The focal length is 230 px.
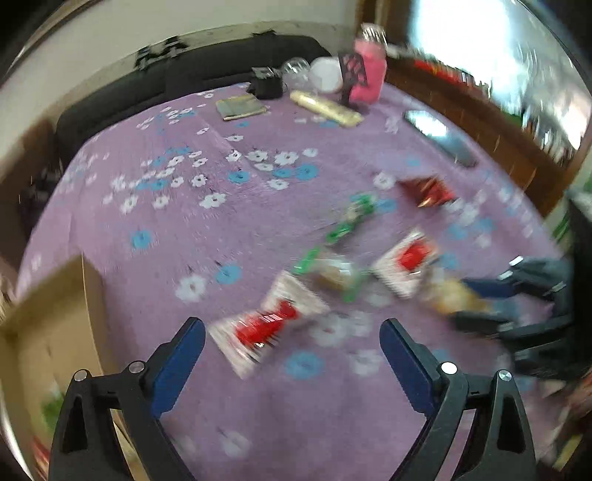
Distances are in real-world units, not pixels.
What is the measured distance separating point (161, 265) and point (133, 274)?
0.032 m

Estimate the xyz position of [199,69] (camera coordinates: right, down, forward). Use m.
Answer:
(-0.515, -1.034, 0.868)

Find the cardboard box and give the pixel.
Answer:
(48, 333)

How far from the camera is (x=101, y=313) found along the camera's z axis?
14.6cm

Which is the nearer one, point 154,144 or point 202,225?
point 202,225

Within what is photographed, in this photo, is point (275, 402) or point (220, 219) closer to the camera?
point (275, 402)

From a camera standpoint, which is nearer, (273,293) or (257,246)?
(273,293)

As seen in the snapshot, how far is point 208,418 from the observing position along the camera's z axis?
0.115 meters

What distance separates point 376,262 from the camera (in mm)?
179

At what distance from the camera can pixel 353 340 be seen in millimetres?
148

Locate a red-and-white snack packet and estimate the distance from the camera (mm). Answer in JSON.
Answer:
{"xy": [266, 326], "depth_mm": 135}

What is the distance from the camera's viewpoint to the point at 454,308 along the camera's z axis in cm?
14.4

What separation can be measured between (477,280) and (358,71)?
39.9cm

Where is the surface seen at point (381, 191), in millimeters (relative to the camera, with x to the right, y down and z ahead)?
(100, -72, 233)

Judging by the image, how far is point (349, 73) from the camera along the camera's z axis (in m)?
0.305

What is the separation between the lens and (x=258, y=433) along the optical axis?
4.41 inches

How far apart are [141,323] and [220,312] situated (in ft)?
0.232

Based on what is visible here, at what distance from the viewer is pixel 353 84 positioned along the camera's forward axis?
1.052 ft

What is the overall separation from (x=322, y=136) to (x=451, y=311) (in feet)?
0.900
